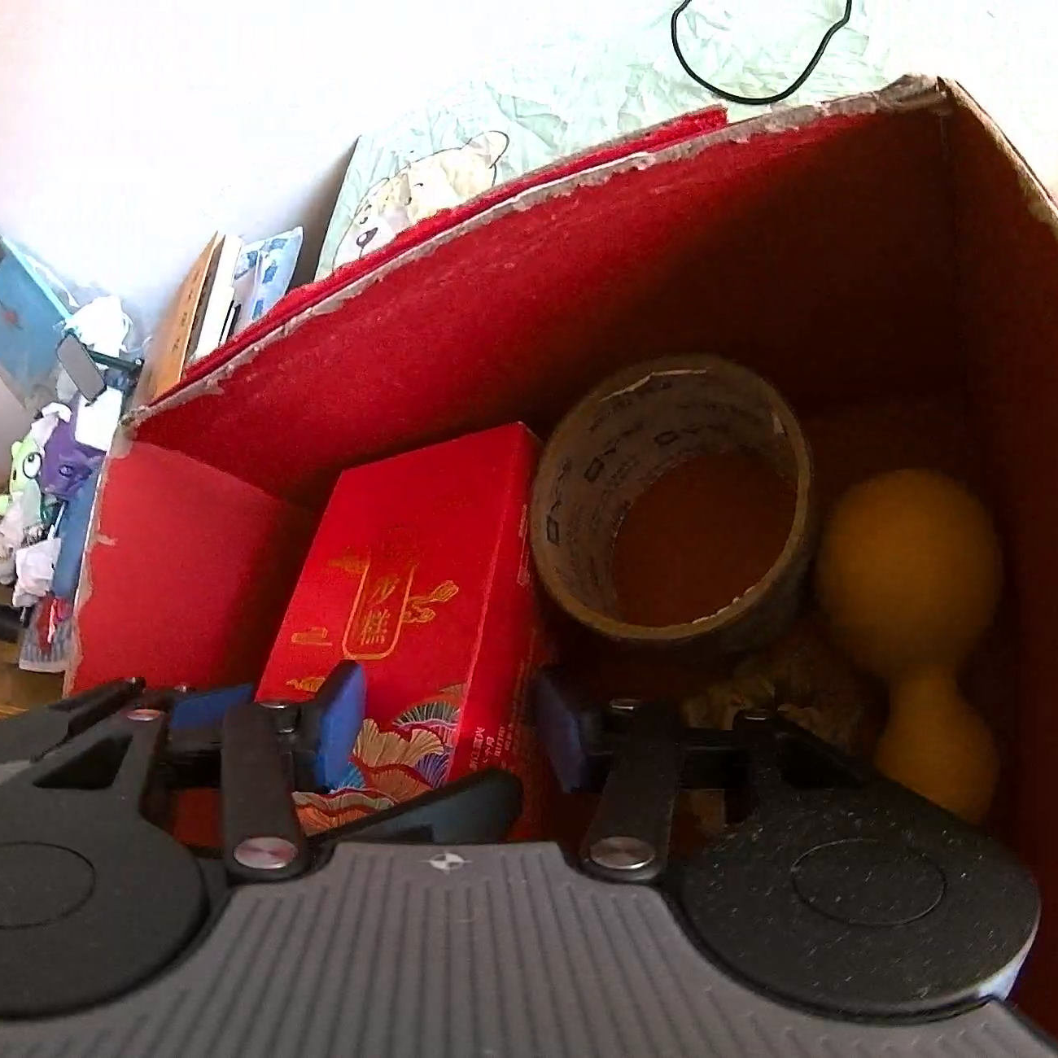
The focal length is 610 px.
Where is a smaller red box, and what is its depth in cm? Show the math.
Position in the image: (416, 574)
Edges: (281, 627), (538, 629)
Size in pixels = sqrt((538 - 281)^2 + (629 - 627)^2) = 257 px
Physical size: about 7.5 cm
Depth = focal length * physical size / size in pixels = 610 * 7.5 / 257 = 17.8 cm
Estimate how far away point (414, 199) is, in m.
0.393
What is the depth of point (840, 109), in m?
0.079
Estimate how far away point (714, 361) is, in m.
0.156
